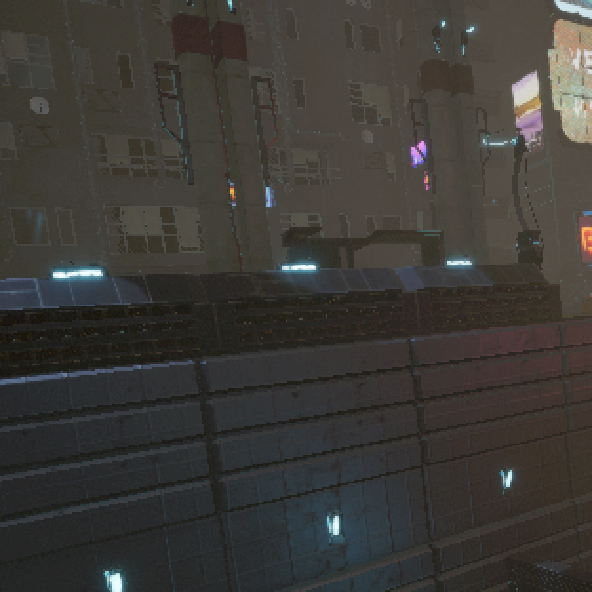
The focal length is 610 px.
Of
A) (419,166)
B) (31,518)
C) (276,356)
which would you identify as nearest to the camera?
(31,518)

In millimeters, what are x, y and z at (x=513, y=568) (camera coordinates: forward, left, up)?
(16816, -6626, -8296)

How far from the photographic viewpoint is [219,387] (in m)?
14.4

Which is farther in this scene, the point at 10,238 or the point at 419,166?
the point at 419,166

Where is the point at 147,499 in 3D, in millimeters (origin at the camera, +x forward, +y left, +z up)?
(13272, 3267, -4573)

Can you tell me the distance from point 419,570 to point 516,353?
7.33 meters

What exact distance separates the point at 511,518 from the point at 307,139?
62.9 feet

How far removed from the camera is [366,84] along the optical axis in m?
31.6

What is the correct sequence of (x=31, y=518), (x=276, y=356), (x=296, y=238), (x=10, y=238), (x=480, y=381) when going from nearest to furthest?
(x=31, y=518) → (x=276, y=356) → (x=480, y=381) → (x=296, y=238) → (x=10, y=238)

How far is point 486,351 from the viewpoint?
58.7ft

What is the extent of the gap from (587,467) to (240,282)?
43.5ft

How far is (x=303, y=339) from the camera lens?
16.1 meters

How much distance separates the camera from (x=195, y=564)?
13.6 m

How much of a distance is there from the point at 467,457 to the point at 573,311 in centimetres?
1279

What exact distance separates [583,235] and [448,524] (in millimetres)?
24533

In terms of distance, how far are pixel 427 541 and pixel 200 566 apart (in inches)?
266

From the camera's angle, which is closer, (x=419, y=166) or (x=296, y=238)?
(x=296, y=238)

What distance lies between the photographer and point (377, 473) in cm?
1572

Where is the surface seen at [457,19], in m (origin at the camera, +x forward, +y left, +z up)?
(25.18, -6.32, 10.14)

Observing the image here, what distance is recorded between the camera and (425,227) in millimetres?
30238

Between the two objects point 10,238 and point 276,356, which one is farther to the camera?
point 10,238

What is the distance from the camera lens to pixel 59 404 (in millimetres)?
12970

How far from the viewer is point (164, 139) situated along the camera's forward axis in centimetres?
2788
